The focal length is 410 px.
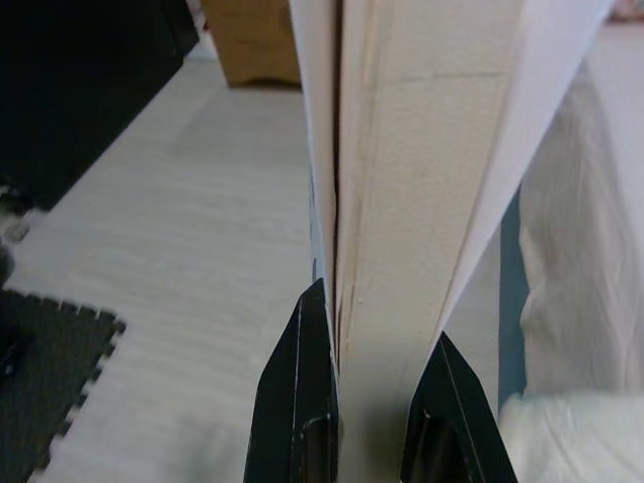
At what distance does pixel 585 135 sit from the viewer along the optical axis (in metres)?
0.570

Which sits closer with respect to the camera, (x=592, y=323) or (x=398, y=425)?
(x=398, y=425)

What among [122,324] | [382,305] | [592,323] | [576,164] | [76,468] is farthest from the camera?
[122,324]

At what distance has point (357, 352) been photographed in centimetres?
6.3

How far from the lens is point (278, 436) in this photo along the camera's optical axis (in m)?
0.061

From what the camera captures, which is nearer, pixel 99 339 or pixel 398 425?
pixel 398 425

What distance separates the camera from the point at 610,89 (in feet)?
1.988

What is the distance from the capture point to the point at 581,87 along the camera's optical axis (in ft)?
2.085

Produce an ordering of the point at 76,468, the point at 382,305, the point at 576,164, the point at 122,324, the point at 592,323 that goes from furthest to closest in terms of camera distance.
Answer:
the point at 122,324 → the point at 76,468 → the point at 576,164 → the point at 592,323 → the point at 382,305

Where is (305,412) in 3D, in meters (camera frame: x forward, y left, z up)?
(0.063, 0.003, -0.026)

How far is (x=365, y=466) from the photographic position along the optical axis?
7.9cm

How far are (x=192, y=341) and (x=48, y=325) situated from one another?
0.372m

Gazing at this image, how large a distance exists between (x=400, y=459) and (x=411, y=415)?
0.043 ft

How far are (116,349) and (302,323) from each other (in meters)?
0.993

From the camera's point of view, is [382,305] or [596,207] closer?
[382,305]

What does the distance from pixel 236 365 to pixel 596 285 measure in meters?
0.672

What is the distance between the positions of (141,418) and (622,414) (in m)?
0.825

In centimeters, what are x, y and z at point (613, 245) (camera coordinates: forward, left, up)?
(45.2, -31.7, -0.4)

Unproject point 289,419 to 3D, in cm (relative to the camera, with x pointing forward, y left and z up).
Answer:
(6.3, 0.5, -2.7)

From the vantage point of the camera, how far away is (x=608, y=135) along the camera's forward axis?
0.543 meters

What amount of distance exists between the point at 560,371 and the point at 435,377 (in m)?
0.517

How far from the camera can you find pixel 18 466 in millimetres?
821

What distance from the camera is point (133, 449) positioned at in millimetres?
816
